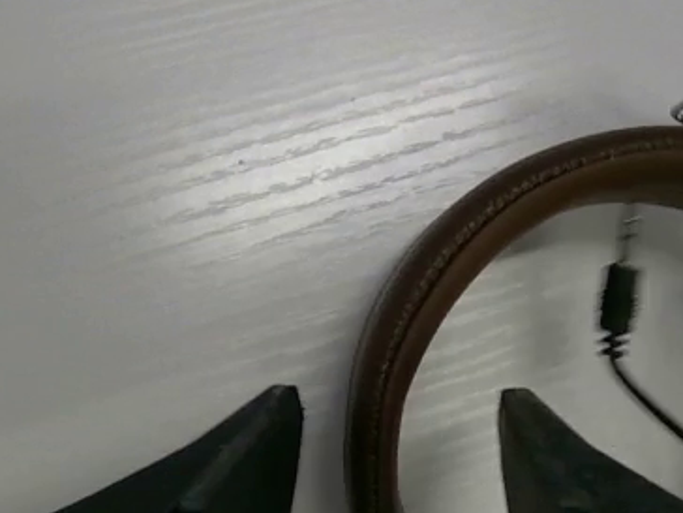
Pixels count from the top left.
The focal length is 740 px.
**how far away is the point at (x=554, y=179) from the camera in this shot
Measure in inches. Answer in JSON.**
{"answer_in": 5.5}

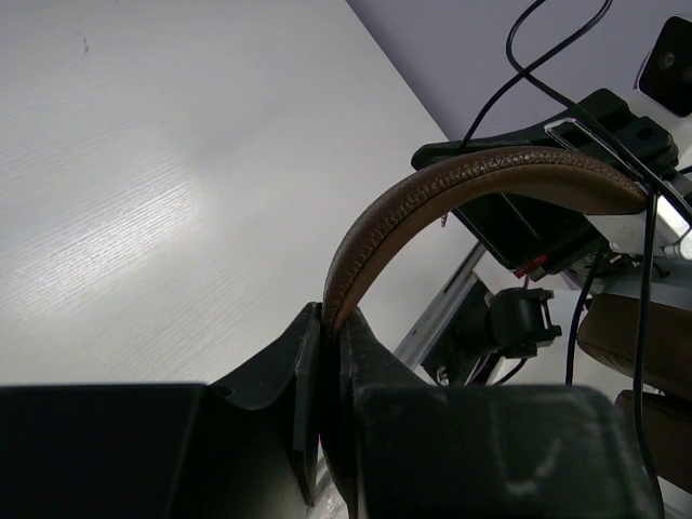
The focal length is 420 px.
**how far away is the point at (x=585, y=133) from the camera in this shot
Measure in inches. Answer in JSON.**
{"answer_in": 8.7}

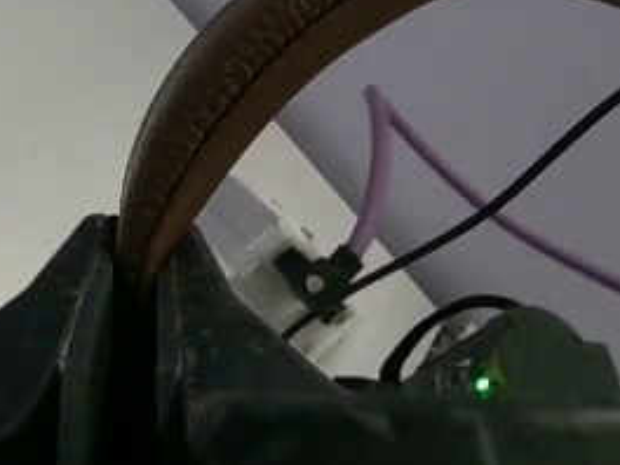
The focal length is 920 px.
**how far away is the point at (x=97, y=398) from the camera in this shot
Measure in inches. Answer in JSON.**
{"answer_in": 3.8}

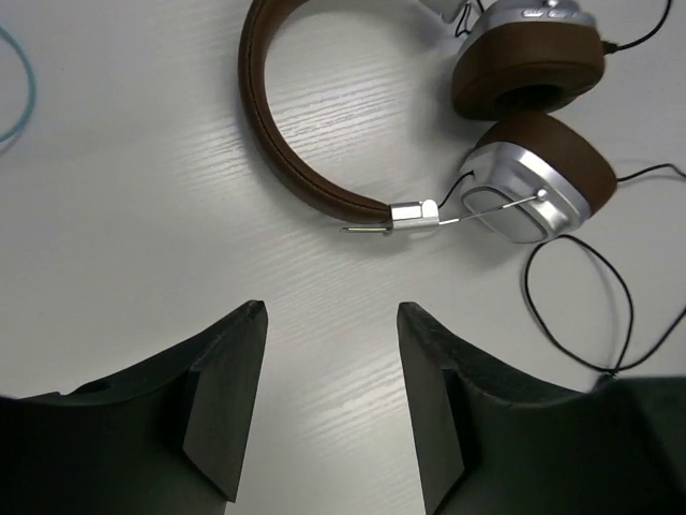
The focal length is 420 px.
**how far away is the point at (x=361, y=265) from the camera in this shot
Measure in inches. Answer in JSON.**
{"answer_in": 9.8}

